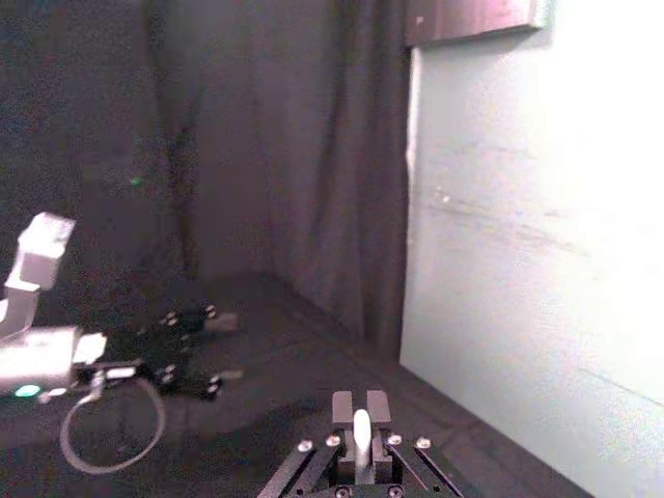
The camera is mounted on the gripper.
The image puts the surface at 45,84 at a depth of 65.5 centimetres.
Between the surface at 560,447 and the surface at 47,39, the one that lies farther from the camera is the surface at 560,447.
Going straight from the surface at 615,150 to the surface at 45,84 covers 88.7 centimetres.
